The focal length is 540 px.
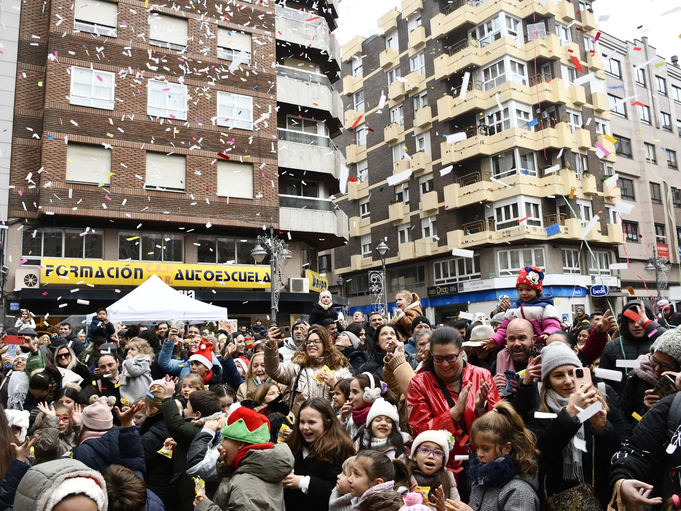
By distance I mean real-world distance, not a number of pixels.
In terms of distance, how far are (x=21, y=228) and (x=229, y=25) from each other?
1221cm

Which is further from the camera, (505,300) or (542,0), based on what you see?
(542,0)

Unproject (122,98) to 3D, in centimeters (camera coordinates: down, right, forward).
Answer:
(-619, -860, 2125)

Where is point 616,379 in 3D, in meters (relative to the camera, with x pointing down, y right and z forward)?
(0.88, 1.95, 3.83)

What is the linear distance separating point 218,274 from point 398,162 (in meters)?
17.5

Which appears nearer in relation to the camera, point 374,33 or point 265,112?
point 265,112

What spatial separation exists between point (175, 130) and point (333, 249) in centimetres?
2143

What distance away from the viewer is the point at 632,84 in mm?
37789

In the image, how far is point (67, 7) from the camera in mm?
20837

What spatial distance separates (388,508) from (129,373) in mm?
4454

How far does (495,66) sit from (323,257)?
62.6 feet

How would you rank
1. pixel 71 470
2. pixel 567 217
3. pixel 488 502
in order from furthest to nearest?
pixel 567 217
pixel 488 502
pixel 71 470

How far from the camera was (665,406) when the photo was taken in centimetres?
308

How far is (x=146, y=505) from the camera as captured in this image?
3354 mm

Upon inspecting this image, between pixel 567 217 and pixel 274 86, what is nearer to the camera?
pixel 274 86

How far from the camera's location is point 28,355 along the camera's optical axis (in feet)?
26.2

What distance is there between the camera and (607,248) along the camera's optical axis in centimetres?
3331

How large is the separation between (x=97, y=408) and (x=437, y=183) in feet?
101

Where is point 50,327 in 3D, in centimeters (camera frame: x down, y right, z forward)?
(252, -1018, 1883)

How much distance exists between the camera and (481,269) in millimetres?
30778

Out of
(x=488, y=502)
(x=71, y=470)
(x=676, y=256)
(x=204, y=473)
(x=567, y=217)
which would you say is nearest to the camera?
(x=71, y=470)

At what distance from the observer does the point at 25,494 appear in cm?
242

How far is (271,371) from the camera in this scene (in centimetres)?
582
